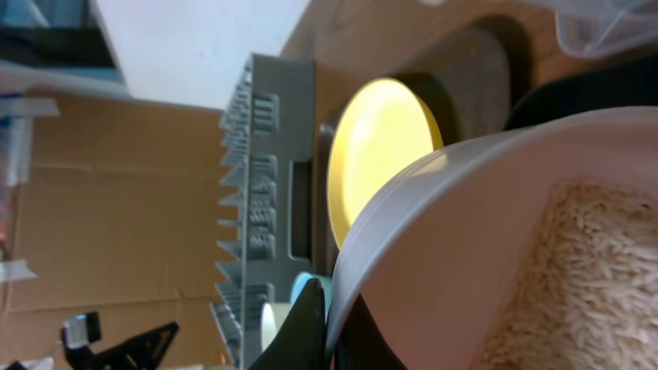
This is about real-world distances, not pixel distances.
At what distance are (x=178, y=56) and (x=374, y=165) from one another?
654 millimetres

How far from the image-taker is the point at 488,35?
21.1cm

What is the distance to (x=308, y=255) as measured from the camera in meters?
0.50

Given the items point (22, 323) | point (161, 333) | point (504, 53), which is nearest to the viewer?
point (504, 53)

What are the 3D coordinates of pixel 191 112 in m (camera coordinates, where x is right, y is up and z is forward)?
(-0.431, 0.228, 1.069)

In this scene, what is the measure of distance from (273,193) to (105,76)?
0.84 meters

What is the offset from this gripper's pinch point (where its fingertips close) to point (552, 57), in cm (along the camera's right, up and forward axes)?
(12.4, 10.4, 8.5)

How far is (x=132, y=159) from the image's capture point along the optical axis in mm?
998

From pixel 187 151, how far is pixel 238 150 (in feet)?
1.51

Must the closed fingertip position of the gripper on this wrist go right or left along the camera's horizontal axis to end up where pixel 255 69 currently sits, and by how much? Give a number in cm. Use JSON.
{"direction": "left", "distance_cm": 10.6}

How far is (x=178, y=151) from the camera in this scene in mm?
1045

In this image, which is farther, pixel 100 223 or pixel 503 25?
pixel 100 223

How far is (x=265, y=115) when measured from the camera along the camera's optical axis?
19.77 inches

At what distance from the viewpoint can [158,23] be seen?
0.66m

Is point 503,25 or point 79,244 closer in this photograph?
point 503,25

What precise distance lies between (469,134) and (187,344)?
3.388ft

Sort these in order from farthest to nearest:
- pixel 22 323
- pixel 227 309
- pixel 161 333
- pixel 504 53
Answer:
pixel 22 323 → pixel 227 309 → pixel 161 333 → pixel 504 53

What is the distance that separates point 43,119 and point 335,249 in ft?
3.27

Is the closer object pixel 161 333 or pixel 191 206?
pixel 161 333

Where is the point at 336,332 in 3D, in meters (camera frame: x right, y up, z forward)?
(0.002, -0.029, 0.065)

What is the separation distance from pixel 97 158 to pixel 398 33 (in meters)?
0.98

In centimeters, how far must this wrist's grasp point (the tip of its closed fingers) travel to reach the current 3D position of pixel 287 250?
40.5

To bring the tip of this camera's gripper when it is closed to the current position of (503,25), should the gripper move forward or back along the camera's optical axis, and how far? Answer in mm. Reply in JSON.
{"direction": "forward", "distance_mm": 116}

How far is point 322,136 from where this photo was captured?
456mm

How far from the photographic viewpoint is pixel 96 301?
0.92 m

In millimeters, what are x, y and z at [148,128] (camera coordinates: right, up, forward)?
(-546, 168, 1022)

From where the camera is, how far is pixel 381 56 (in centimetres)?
34.6
